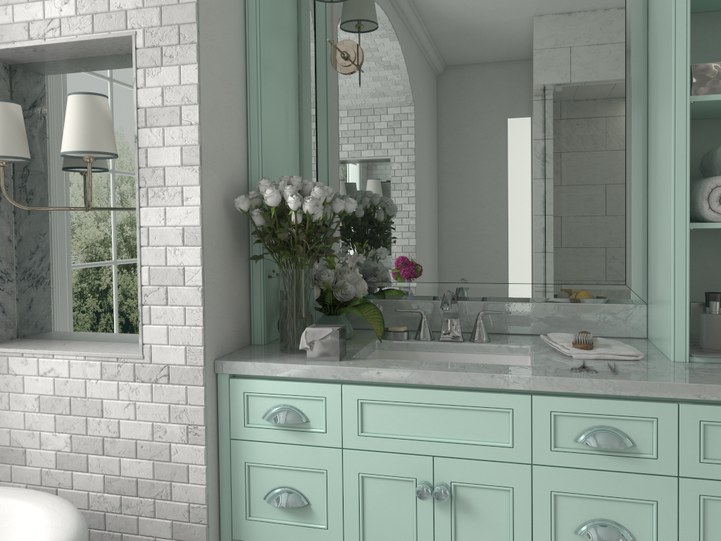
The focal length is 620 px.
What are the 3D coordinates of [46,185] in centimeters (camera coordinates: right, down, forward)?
(-123, -23, 244)

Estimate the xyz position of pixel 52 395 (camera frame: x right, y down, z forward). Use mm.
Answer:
(-1109, 545, 2247)

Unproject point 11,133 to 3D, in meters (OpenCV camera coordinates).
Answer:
(-1.22, -0.39, 2.17)

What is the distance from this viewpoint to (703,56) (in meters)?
2.38

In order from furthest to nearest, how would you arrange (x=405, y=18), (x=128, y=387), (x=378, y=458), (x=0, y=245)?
(x=405, y=18) → (x=0, y=245) → (x=128, y=387) → (x=378, y=458)

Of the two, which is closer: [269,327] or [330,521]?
[330,521]

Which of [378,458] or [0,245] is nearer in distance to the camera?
[378,458]

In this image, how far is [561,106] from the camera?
2516 mm

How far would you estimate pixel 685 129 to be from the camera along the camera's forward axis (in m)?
2.01

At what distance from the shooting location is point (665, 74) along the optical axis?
2108mm

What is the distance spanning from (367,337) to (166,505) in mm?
963

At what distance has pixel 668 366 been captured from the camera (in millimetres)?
1971

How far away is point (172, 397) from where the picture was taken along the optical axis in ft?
6.94

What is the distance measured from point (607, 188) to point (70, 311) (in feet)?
7.11

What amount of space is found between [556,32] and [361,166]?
964 mm

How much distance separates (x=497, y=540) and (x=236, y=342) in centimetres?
111

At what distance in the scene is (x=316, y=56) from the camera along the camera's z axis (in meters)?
2.78

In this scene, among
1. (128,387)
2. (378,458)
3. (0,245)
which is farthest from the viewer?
(0,245)

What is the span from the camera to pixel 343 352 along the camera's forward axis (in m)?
2.17

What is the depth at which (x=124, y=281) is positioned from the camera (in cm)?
236

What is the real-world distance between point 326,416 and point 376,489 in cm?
28

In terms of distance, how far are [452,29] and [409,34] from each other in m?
0.18

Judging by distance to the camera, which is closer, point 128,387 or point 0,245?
point 128,387
